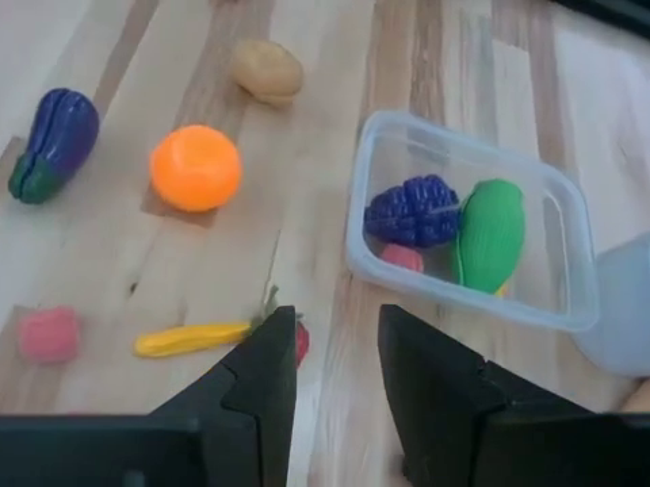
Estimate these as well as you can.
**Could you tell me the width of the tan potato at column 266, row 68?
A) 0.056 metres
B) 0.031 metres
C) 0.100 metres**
A

